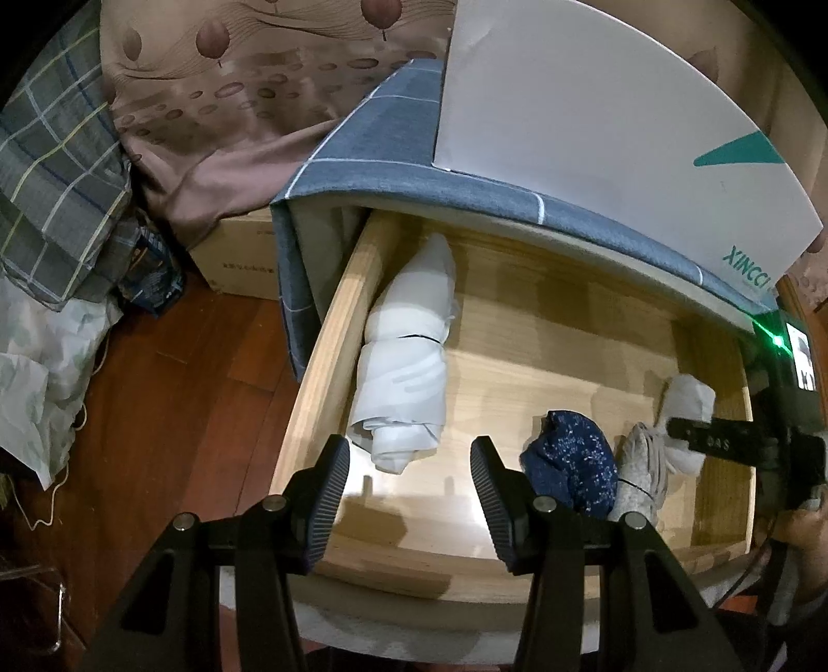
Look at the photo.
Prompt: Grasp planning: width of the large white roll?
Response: 56 mm, roughly.

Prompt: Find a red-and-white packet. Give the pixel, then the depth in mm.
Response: The camera can't see the red-and-white packet from here.

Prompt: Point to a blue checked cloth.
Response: (373, 140)

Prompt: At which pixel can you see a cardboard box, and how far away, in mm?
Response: (238, 259), 508 mm

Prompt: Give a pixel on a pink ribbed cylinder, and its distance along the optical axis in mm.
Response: I don't see the pink ribbed cylinder anywhere in the frame.

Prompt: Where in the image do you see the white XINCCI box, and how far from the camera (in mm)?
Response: (595, 130), 103 mm

